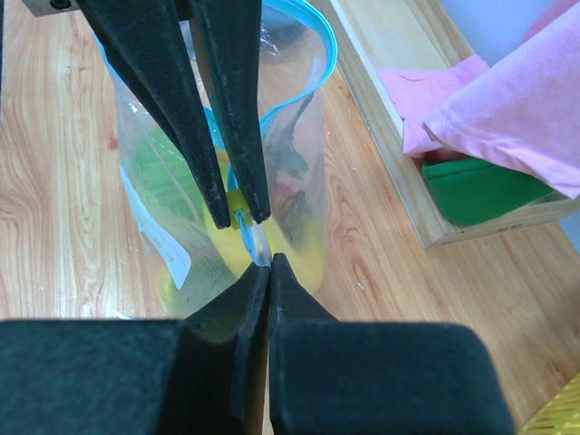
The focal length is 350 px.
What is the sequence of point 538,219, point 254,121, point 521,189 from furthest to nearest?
point 538,219 > point 521,189 > point 254,121

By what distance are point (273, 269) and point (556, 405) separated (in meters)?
0.410

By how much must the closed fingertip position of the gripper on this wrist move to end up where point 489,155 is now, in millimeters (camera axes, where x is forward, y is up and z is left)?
(115, 65, -159)

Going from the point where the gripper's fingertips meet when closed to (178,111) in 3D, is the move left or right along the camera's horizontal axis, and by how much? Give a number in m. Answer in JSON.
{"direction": "left", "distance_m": 0.022}

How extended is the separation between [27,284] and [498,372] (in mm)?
495

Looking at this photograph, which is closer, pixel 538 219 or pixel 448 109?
pixel 448 109

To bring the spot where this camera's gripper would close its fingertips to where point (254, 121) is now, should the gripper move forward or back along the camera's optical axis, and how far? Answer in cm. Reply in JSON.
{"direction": "back", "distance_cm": 4.8}

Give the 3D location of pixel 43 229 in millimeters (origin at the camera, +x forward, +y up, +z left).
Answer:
(351, -15, 245)

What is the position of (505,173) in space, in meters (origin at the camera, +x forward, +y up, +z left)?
(0.307, 0.036, -0.191)

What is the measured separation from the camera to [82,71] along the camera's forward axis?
45.6cm

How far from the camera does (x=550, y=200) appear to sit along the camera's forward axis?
44.9 centimetres

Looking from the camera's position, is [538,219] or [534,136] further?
[538,219]

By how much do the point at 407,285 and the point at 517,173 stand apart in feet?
0.583

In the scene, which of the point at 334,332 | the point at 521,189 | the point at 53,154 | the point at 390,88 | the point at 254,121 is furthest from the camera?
the point at 390,88

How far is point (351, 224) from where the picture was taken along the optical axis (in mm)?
439

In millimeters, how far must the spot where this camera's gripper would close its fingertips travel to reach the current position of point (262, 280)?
39

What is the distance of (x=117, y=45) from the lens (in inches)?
3.12

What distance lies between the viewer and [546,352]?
0.416 m

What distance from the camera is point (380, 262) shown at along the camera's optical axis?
0.423 m

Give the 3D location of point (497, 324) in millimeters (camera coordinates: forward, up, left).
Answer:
(418, -132, -252)

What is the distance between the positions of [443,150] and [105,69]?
1.440 ft

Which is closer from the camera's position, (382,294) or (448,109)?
(448,109)

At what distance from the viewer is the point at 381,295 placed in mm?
402

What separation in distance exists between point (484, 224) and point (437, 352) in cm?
44.8

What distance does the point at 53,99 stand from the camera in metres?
0.426

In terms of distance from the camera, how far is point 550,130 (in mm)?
237

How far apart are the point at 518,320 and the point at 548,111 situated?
301mm
